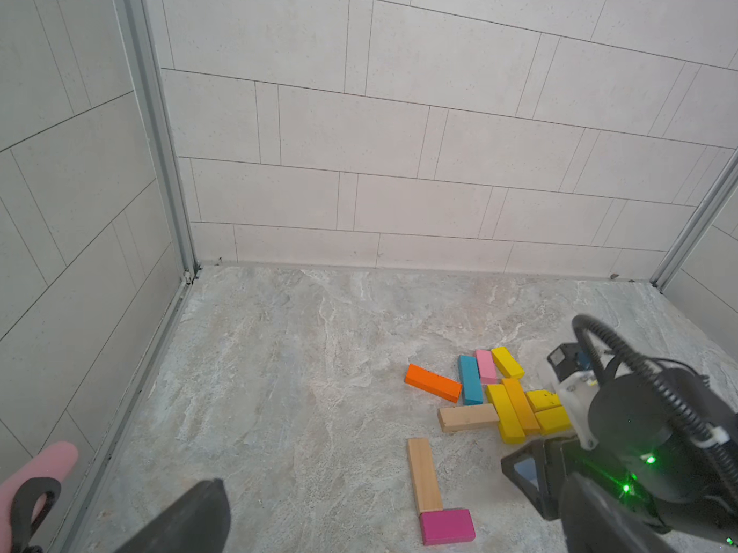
Relative to the camera, the spot at (693,215) sits at a depth of 82.2 cm.
The z-distance from the camera to the spot at (640,190) is 77.6 cm.
Looking through the camera, the spot at (99,504) is about 39.3 cm away.
By my estimate, the spot at (61,208) is 42.4 cm from the camera.
The z-distance from the camera to the spot at (141,227) is 58.6 cm.
